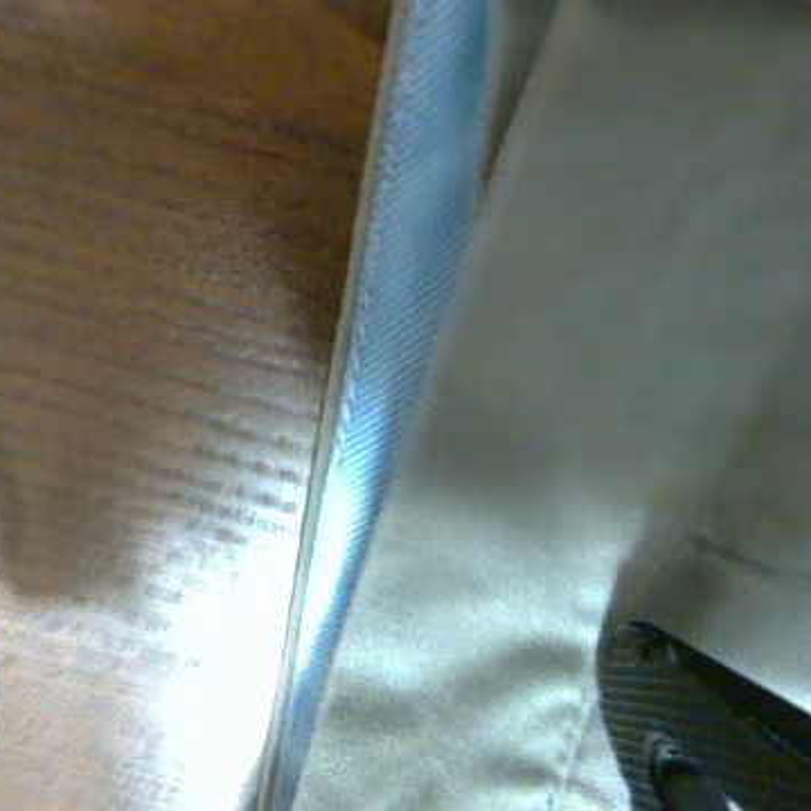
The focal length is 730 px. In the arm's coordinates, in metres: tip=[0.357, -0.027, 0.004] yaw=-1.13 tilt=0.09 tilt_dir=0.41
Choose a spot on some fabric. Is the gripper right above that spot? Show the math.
Fabric: pixel (710, 447)
Going straight down, the gripper lands at: (291, 611)
Offset right in the picture ≈ 0.052 m
Offset up in the picture ≈ 0.028 m
Picture right, in the arm's axes = (cos(yaw), sin(yaw)) = (cos(-1.13), sin(-1.13)) = (0.427, -0.904)
Picture up, in the arm's axes = (-sin(yaw), cos(yaw)) = (0.904, 0.427)
Move = offset right * picture right + offset up * picture up = 0.052 * (0.427, -0.904) + 0.028 * (0.904, 0.427) = (0.048, -0.035) m
Goal = tip + move = (0.357, -0.027) + (0.048, -0.035) = (0.405, -0.062) m
Distance to move = sqrt(0.048^2 + (-0.035)^2) = 0.059 m
Lined up (within 0.02 m)? 0.059 >= 0.02, so no
